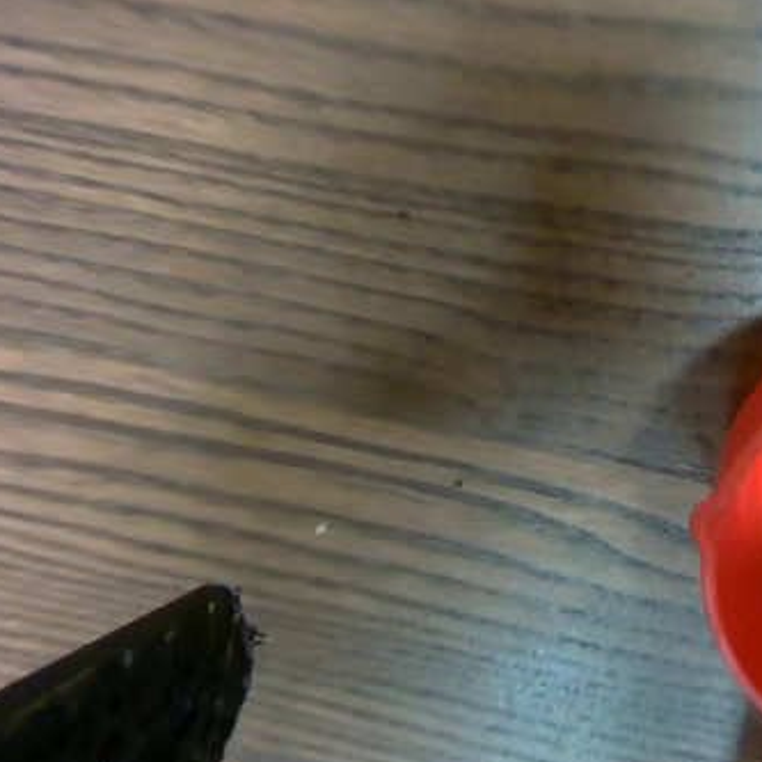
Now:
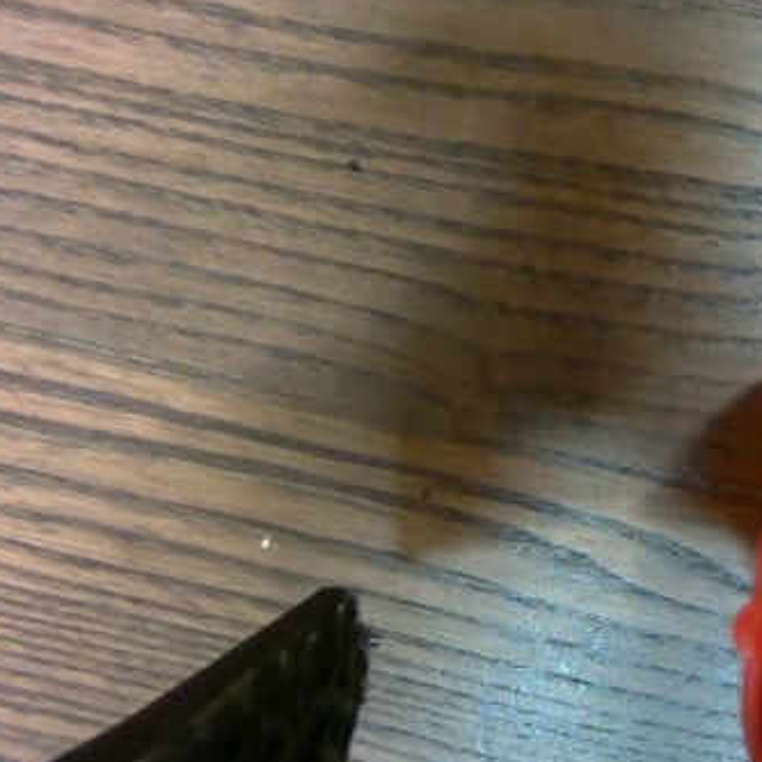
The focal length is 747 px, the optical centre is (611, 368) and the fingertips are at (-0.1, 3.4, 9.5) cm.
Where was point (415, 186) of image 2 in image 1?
[452, 230]
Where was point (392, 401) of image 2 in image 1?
[431, 406]
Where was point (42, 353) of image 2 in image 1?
[137, 370]
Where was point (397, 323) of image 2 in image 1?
[435, 341]
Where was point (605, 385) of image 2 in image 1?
[606, 389]
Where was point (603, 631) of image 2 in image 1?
[608, 599]
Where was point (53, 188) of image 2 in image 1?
[154, 235]
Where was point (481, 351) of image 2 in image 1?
[505, 363]
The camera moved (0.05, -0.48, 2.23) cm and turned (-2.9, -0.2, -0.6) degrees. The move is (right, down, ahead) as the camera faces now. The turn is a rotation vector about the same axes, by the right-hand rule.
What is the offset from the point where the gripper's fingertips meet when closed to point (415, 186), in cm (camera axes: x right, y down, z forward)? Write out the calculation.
Match in image 1: (452, 230)
Lens distortion: small
Without the rotation = (452, 230) rotated by (2.9, 0.2, 0.6) degrees = (455, 189)
Shift in x = 455 - 415 = 40 px
Pixels from centre = 455 - 611 = -156 px
Depth = (focal length * move right - pixels from centre * move ahead) / shift = (747 * 0.05 - (-156) * 2.23) / 40 = (37.35 - (-347.88)) / 40 = 385.23 / 40 = 9.6 cm
Right of the camera = (x - centre x) * depth / focal length = (415 - 611) * 9.6 / 747 = -2.5 cm
Down from the camera = (y - centre y) * depth / focal length = (186 - 368) * 9.6 / 747 = -2.3 cm
From the fingertips = (right, down, depth) - fingertips = (-2.5, -2.3, 9.6) - (-0.1, 3.4, 9.5) = (-2.4, -5.7, 0.1) cm
Between the fingers? no
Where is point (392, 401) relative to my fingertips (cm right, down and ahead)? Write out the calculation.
Match in image 1: (431, 406)
Lens distortion: small
Without the rotation = (431, 406) rotated by (2.9, 0.2, 0.6) degrees = (434, 366)
Shift in x = 434 - 392 = 42 px
Pixels from centre = 434 - 611 = -177 px
Depth = (focal length * move right - pixels from centre * move ahead) / shift = (747 * 0.05 - (-177) * 2.23) / 42 = (37.35 - (-394.71)) / 42 = 432.06 / 42 = 10.3 cm
Right of the camera = (x - centre x) * depth / focal length = (392 - 611) * 10.3 / 747 = -3.0 cm
Down from the camera = (y - centre y) * depth / focal length = (401 - 368) * 10.3 / 747 = 0.5 cm
From the fingertips = (right, down, depth) - fingertips = (-3.0, 0.5, 10.3) - (-0.1, 3.4, 9.5) = (-2.9, -2.9, 0.8) cm
Between the fingers? no
